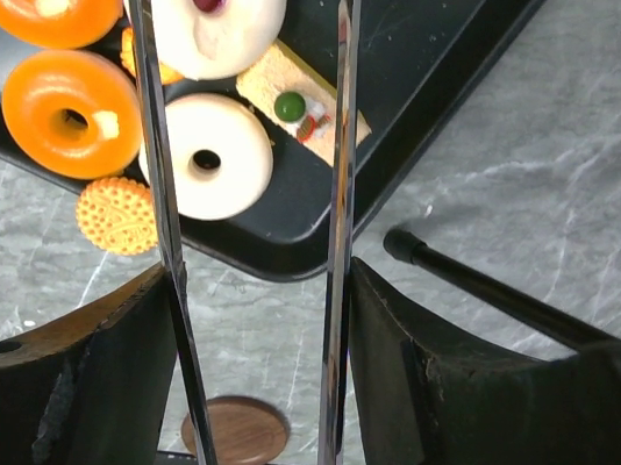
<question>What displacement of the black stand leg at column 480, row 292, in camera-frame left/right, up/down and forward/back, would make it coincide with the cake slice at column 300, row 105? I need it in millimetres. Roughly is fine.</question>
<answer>left 90, then up 88, then back 17</answer>
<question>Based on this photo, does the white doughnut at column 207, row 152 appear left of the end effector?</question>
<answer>yes</answer>
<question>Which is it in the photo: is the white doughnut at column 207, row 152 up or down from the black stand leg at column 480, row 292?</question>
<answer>up</answer>
